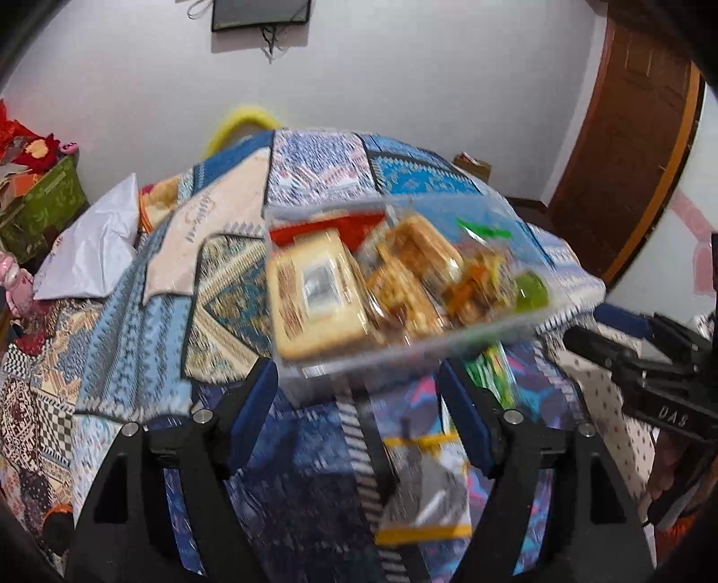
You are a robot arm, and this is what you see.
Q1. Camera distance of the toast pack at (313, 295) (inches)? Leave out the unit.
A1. 6.1

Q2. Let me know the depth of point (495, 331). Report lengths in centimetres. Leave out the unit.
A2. 18.1

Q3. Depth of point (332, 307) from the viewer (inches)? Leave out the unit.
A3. 5.9

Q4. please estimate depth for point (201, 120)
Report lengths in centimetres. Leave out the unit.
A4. 90.7

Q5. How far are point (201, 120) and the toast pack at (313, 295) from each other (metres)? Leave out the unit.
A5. 1.264

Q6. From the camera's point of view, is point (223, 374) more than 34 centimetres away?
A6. no

